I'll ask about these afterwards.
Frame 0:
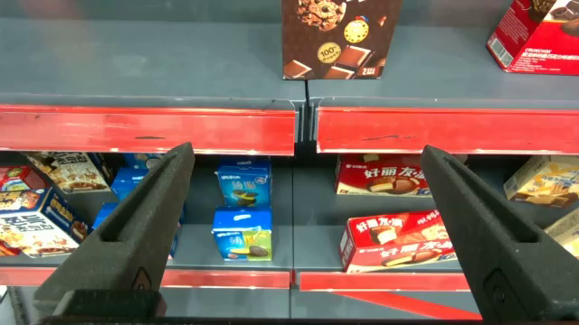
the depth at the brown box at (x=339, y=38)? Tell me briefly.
That's 24.0 cm.

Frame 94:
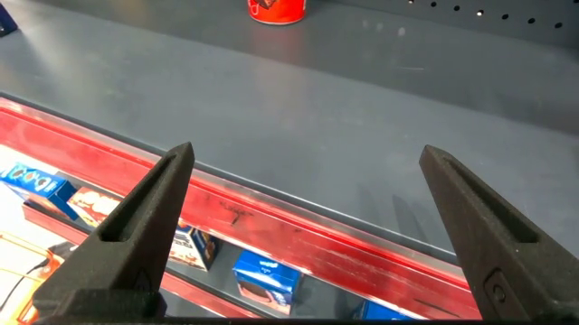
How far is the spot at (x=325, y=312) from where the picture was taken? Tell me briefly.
About 48.5 cm from the camera.

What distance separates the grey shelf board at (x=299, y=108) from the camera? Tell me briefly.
Its depth is about 22.3 cm.

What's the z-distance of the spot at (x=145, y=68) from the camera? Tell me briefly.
About 25.2 cm from the camera.

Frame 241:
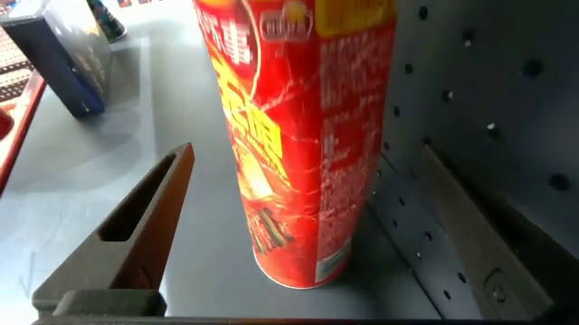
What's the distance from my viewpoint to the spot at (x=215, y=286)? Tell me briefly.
Estimated at 19.5 cm.

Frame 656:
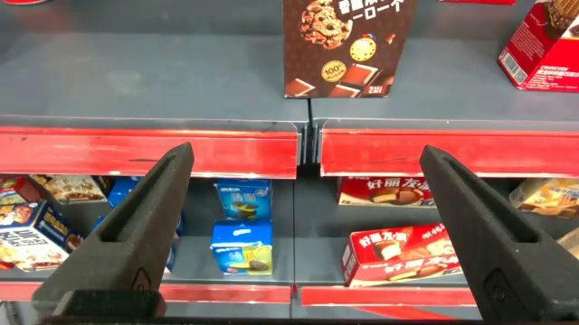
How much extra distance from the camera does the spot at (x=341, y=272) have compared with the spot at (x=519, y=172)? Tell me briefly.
The spot at (x=341, y=272) is 31.3 cm farther back.

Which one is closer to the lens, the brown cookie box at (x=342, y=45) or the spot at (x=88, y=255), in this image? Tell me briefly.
The spot at (x=88, y=255) sits closer.

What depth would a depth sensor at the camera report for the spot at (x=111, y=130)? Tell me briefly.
Approximately 23.8 cm.

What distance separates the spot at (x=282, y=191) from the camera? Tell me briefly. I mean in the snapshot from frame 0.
66.5 cm or so.

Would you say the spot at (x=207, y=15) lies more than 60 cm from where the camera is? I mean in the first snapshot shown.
no

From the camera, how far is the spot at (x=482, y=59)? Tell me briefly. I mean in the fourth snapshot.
The spot at (x=482, y=59) sits about 29.6 cm away.

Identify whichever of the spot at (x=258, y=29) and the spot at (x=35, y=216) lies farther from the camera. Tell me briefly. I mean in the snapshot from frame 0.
Probably the spot at (x=35, y=216).

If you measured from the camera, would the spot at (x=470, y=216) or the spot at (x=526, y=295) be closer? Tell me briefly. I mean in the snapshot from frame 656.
The spot at (x=526, y=295) is in front.

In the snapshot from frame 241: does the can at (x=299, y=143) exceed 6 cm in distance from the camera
yes

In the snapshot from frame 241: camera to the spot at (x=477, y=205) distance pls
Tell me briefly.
The spot at (x=477, y=205) sits about 8.8 cm away.

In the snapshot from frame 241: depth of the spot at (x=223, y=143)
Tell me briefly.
I'd estimate 28.5 cm.

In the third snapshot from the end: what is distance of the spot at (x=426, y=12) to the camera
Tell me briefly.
Approximately 34.0 cm.

